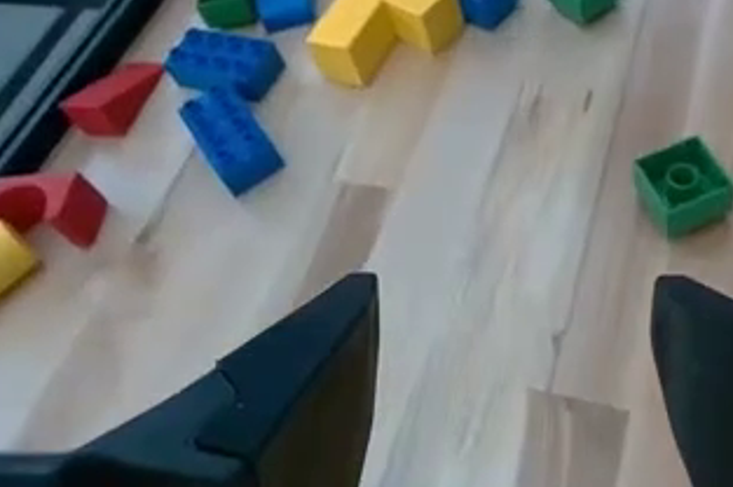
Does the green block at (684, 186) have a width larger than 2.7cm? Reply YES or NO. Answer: YES
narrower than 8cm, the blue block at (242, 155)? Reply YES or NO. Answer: YES
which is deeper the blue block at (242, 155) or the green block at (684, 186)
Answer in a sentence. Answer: The blue block, it's more distant.
